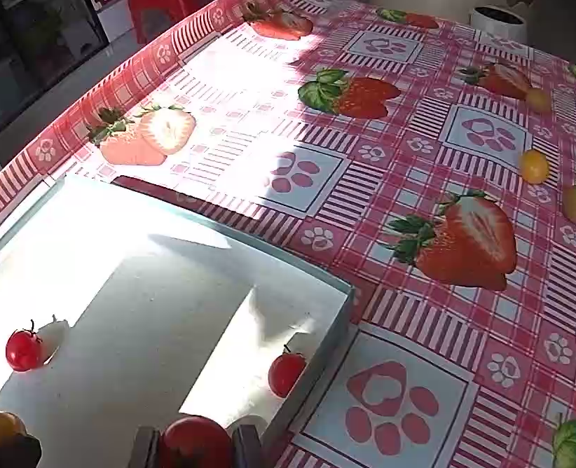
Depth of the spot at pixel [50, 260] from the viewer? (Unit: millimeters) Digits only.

252

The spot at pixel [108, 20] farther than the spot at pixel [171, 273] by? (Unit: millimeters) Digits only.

1606

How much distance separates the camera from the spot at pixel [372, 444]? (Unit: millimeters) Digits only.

174

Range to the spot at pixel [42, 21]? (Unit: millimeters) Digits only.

1529

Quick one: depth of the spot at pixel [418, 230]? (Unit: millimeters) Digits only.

257

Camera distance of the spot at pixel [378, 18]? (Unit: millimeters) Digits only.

491

